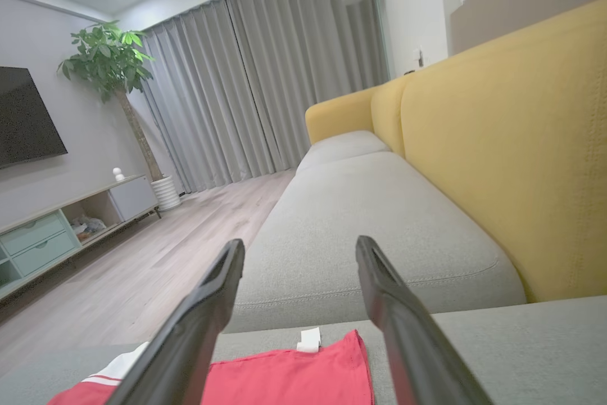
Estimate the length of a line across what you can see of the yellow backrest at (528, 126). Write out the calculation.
Physical size ~ 44.2 cm
Opposite edges: (528, 27), (528, 295)
Size in pixels = 295 - 27 = 268 px
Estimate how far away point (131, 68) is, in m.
2.600
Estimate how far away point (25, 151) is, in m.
1.961
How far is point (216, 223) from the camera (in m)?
2.202
